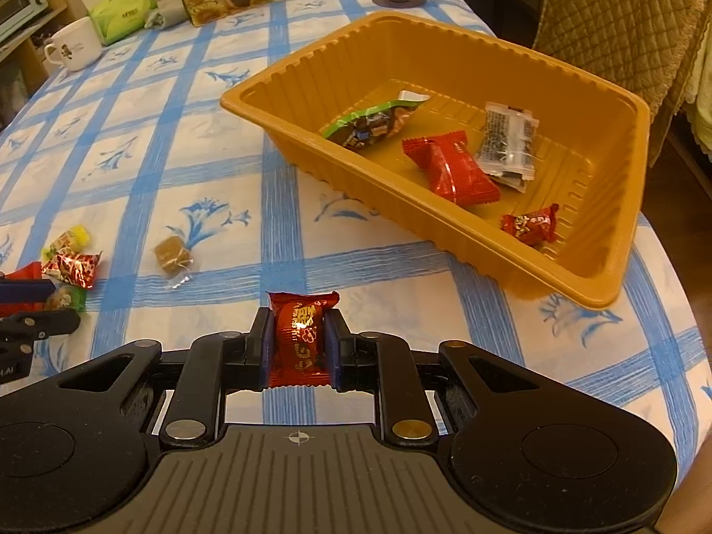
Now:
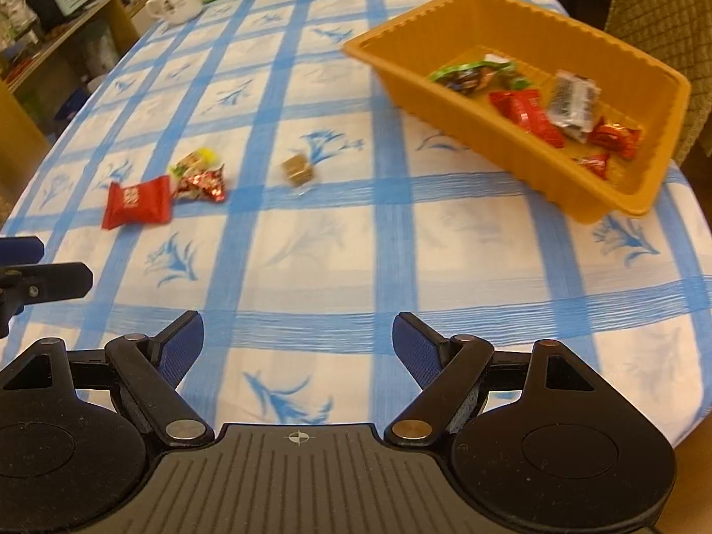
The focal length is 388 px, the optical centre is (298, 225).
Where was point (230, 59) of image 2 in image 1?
[118, 112]
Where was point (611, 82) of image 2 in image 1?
[552, 112]
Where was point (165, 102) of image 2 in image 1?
[50, 165]
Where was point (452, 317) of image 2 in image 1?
hidden
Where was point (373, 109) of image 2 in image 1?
[265, 169]
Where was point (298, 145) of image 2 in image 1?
[176, 220]
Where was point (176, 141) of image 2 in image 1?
[54, 216]
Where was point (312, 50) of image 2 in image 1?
[203, 97]
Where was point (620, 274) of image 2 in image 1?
[575, 357]
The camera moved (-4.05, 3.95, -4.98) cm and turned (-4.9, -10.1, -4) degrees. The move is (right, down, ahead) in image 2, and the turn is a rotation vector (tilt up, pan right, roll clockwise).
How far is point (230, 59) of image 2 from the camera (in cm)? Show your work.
Same point in image 1: (118, 112)
Lens distortion: too large to triangulate
Estimated depth ≈ 50.0 cm
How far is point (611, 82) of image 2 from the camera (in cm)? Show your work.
Same point in image 1: (552, 112)
Lens distortion: too large to triangulate
Estimated depth ≈ 26.2 cm
